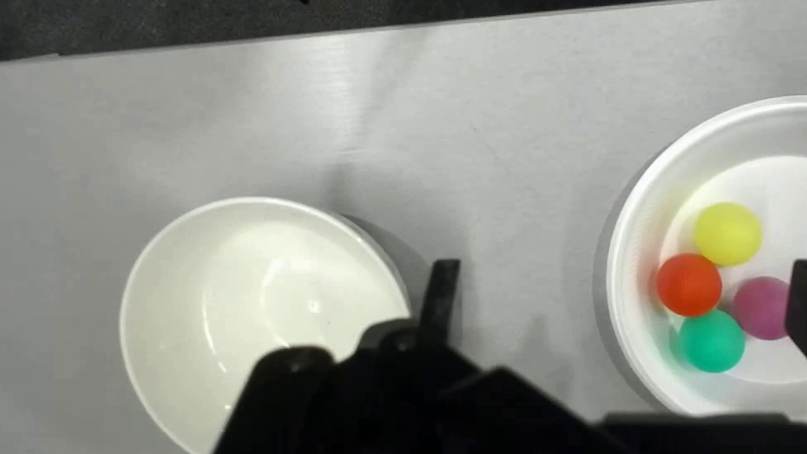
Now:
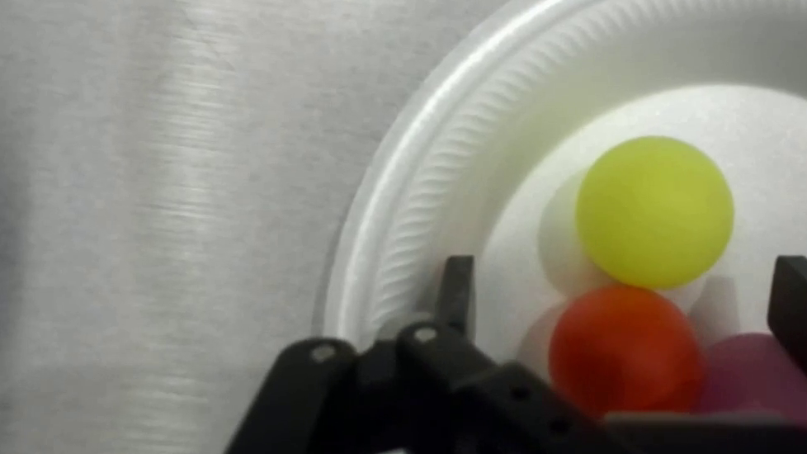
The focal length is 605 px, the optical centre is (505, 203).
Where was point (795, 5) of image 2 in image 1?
[787, 125]
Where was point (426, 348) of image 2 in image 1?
on the gripper
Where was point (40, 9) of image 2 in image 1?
[461, 188]
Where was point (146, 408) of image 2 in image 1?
[533, 336]
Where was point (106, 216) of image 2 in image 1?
[502, 264]
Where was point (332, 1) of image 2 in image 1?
[576, 158]
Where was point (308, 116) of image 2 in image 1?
[575, 208]
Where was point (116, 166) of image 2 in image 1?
[503, 243]
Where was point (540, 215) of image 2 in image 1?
[684, 231]
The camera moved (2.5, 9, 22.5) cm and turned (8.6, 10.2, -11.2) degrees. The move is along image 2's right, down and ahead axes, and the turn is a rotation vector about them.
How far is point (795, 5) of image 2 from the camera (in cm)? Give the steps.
In image 1: (787, 125)
Lens distortion: small
Corrected for the turn = (787, 125) rotated by (-8.6, -10.2, 11.2) degrees = (665, 260)
Disparity in y = 260 - 5 = 255 px
Pixels from centre = 260 - 203 = 57 px
Depth = (focal length * move down - pixels from centre * move ahead) / disparity = (605 * 9 - 57 * 22.5) / 255 = (5445 - 1282.5) / 255 = 4162.5 / 255 = 16.3 cm
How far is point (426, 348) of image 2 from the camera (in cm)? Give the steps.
In image 1: it moves with the camera, so can't triangulate
Estimated depth ≈ 11.4 cm
